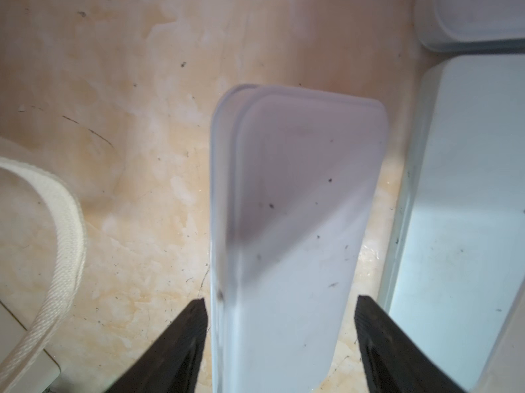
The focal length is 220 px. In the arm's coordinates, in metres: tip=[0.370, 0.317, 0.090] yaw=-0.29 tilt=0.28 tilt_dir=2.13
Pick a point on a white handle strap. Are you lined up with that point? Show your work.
White handle strap: at (58, 304)
Spot straight below the gripper: (300, 235)
Offset right in the picture ≈ -0.153 m
Offset up in the picture ≈ -0.035 m
Picture right, in the arm's axes = (cos(yaw), sin(yaw)) = (cos(-0.29), sin(-0.29)) = (0.958, -0.286)
Picture up, in the arm's axes = (-sin(yaw), cos(yaw)) = (0.286, 0.958)
Move = offset right × picture right + offset up × picture up = -0.153 × (0.958, -0.286) + (-0.035) × (0.286, 0.958) = (-0.157, 0.010) m
Target = tip + move = (0.370, 0.317) + (-0.157, 0.010) = (0.213, 0.327) m
Distance to move = √((-0.157)² + 0.010²) = 0.157 m
Lined up (within 0.02 m)? 0.157 ≥ 0.02, so no
